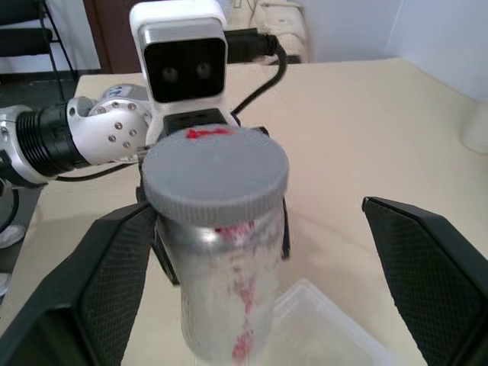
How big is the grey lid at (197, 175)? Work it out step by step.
Actual size ≈ 4.4 cm
Opposite edges: (142, 175), (287, 175)
Size in pixels = 287 - 142 = 145 px
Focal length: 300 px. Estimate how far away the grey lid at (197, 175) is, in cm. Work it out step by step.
Depth = focal length × actual size / size in pixels = 300 × 4.4 / 145 = 9.1 cm
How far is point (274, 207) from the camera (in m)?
0.09
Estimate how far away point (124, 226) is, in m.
0.08
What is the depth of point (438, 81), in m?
0.67
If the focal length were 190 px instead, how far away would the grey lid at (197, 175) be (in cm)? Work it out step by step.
Depth = focal length × actual size / size in pixels = 190 × 4.4 / 145 = 5.8 cm
